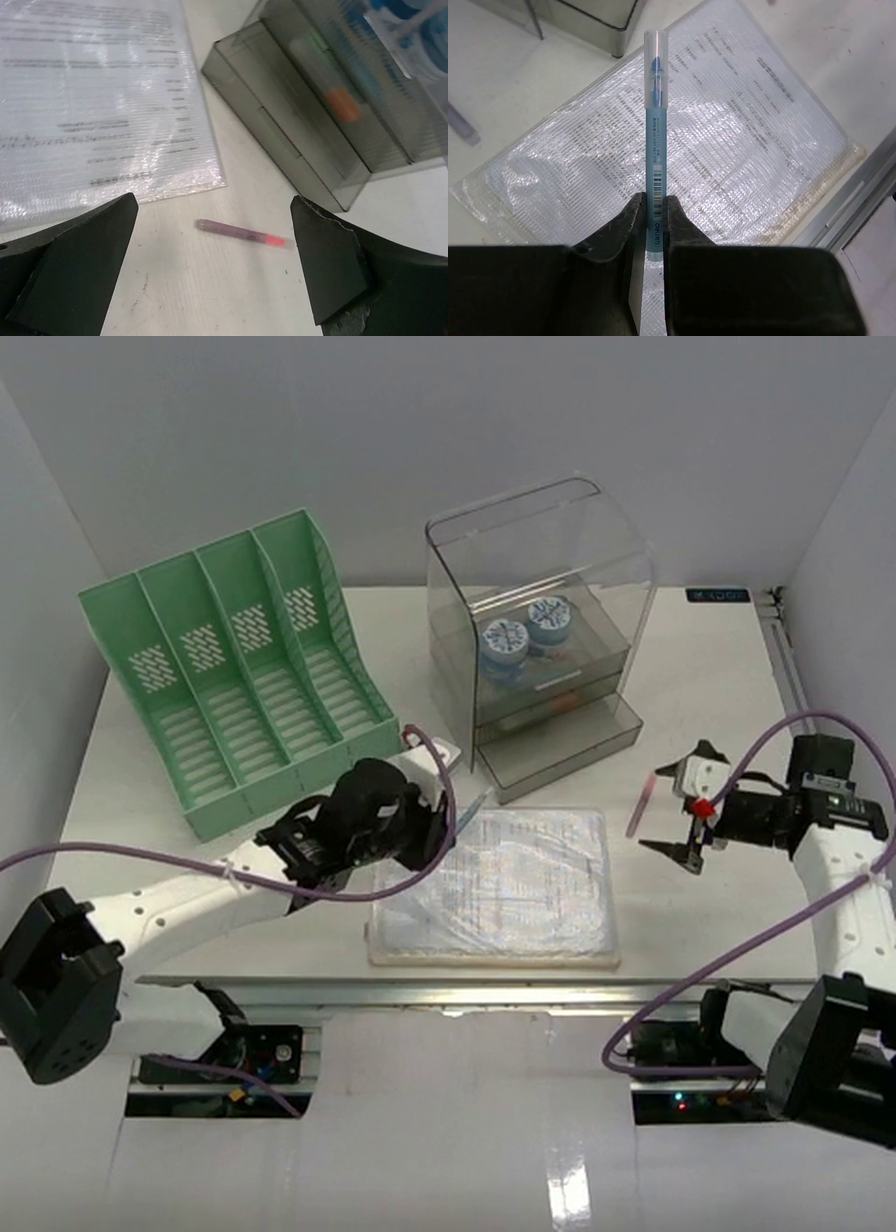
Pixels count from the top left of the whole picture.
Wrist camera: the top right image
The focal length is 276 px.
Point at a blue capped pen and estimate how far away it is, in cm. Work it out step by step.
Pixel: (656, 119)
Endpoints: (646, 145), (666, 145)
Size in pixels = 666 - 646 = 20 px
Physical size ≈ 1.0 cm
Depth = focal length × physical size / size in pixels = 276 × 1.0 / 20 = 13.8 cm
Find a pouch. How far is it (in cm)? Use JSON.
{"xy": [742, 133], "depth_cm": 28.1}
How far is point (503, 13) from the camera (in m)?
0.238
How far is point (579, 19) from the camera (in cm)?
22.2
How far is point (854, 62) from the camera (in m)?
0.320
